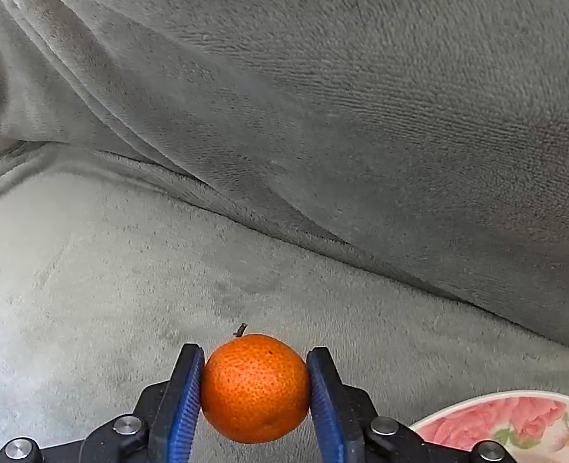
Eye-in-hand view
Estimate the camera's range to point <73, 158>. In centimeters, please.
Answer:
26.0 centimeters
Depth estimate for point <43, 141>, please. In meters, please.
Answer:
0.271 meters
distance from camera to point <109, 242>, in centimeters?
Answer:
21.5 centimeters
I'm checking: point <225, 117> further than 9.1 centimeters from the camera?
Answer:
Yes
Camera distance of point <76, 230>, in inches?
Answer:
8.8 inches
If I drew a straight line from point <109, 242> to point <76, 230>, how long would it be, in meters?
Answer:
0.035 meters
